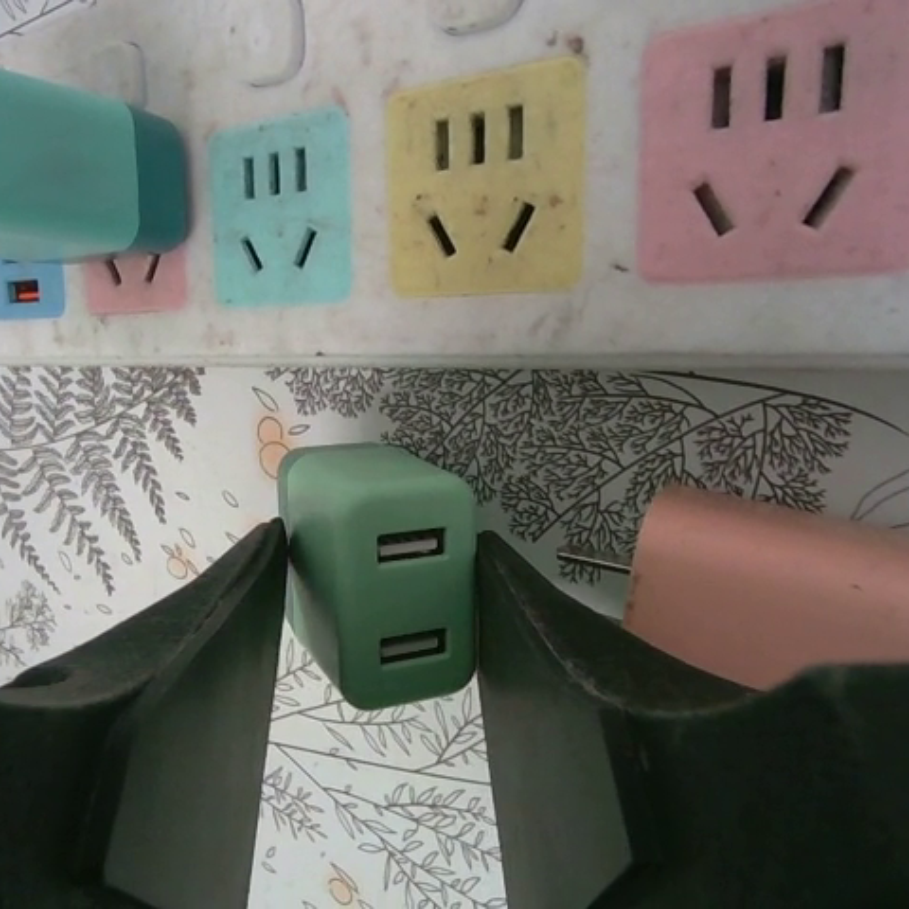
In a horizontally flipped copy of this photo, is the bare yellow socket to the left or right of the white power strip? left
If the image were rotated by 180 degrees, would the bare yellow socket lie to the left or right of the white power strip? left
